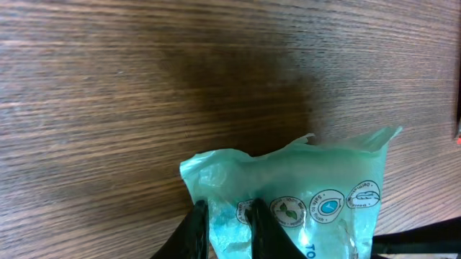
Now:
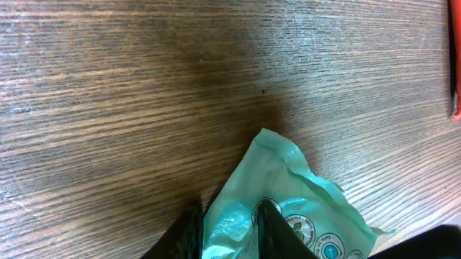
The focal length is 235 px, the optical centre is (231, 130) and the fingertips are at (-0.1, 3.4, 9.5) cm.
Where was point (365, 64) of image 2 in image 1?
[390, 90]
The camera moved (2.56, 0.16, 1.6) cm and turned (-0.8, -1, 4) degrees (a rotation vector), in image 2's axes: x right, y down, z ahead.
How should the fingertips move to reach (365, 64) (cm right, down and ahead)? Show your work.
Match in image 1: (390, 90)
Lens distortion: small
Corrected for the turn = (390, 90) rotated by (0.8, 1, -4) degrees = (393, 75)
Disparity in x = 393 - 365 = 28 px
Pixels from centre = 393 - 231 = 162 px
Depth = (focal length * move right - pixels from centre * move ahead) / disparity = (235 * 2.56 - 162 * 1.6) / 28 = (601.6 - 259.2) / 28 = 342.4 / 28 = 12.2 cm
Right of the camera ~ 7.1 cm
Down from the camera ~ -3.5 cm
From the fingertips = (right, down, depth) - fingertips = (7.1, -3.5, 12.2) - (-0.1, 3.4, 9.5) = (7.2, -6.9, 2.7) cm
Between the fingers? no
